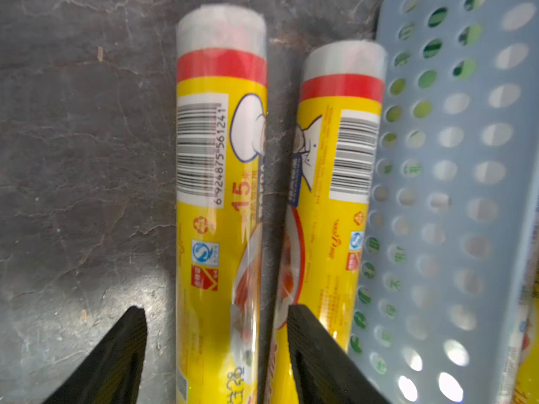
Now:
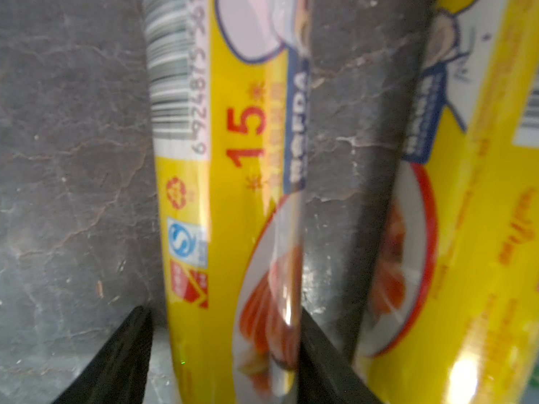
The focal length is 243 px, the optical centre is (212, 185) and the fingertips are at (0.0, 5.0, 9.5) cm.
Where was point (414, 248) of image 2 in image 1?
[295, 255]
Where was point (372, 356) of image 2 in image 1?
[279, 328]
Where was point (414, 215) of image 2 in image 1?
[294, 236]
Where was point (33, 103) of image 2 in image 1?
[36, 174]
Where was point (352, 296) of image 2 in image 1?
[268, 292]
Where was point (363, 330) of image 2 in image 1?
[276, 312]
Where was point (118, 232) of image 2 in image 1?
[102, 267]
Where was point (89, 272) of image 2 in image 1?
[75, 303]
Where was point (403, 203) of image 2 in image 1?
[289, 229]
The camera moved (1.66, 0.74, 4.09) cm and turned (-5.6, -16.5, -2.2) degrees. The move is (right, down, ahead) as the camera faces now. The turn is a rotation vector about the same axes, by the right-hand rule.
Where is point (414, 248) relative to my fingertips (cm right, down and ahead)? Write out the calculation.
Match in image 1: (295, 255)
Lens distortion: small
Without the rotation = (295, 255) rotated by (5.6, 16.5, 2.2) degrees = (378, 243)
Shift in x = 378 − 414 = -36 px
Pixels from centre = 378 − 212 = 166 px
Depth = (focal length × move right − pixels from centre × move ahead) / shift = (243 × 1.66 − 166 × 4.09) / (-36) = (403.38 − 678.94) / (-36) = -275.56 / (-36) = 7.7 cm
Right of the camera = (x − centre x) × depth / focal length = (414 − 212) × 7.7 / 243 = 6.4 cm
Down from the camera = (y − centre y) × depth / focal length = (248 − 185) × 7.7 / 243 = 2.0 cm
From the fingertips = (right, down, depth) − fingertips = (6.4, 2.0, 7.7) − (0.0, 5.0, 9.5) = (6.4, -3.0, -1.8) cm
Would the fingertips close on that exact spot? no
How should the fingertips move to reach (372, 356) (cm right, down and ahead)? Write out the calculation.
Match in image 1: (279, 328)
Lens distortion: small
Without the rotation = (279, 328) rotated by (5.6, 16.5, 2.2) degrees = (351, 317)
Shift in y = 317 − 356 = -39 px
Pixels from centre = 317 − 185 = 132 px
Depth = (focal length × move down − pixels from centre × move ahead) / shift = (243 × 0.74 − 132 × 4.09) / (-39) = (179.82 − 539.88) / (-39) = -360.06 / (-39) = 9.2 cm
Right of the camera ≈ 6.1 cm
Down from the camera ≈ 6.1 cm
From the fingertips = (right, down, depth) − fingertips = (6.1, 6.1, 9.2) − (0.0, 5.0, 9.5) = (6.1, 1.1, -0.3) cm
Would the fingertips close on that exact spot? no
